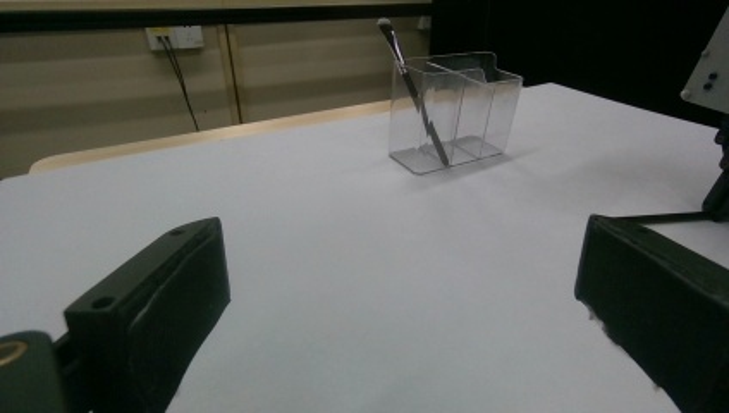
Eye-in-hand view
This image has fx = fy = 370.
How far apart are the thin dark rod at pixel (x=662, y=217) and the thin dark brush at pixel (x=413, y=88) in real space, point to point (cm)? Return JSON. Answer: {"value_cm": 24}
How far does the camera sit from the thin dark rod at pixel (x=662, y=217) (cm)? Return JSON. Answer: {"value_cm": 31}
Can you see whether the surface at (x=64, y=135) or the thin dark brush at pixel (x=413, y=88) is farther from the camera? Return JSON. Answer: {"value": "surface at (x=64, y=135)"}
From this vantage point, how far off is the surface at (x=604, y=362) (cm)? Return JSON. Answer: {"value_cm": 20}
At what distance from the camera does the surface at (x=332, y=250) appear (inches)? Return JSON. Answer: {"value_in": 11}
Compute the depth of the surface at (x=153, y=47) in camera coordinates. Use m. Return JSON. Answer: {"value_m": 1.21}
